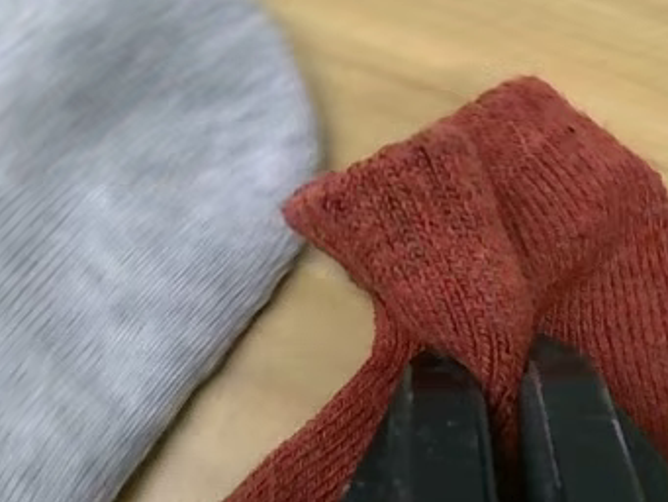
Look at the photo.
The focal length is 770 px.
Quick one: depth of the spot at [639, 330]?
9.7 centimeters.
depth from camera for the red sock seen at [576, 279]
10.1 centimeters.
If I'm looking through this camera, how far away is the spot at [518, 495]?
7.4 centimeters.
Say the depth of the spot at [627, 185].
10.6 centimeters.
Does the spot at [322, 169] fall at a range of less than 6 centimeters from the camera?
No.
